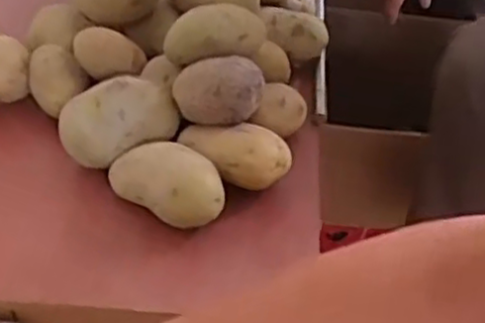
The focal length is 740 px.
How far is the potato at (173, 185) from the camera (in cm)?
51.7
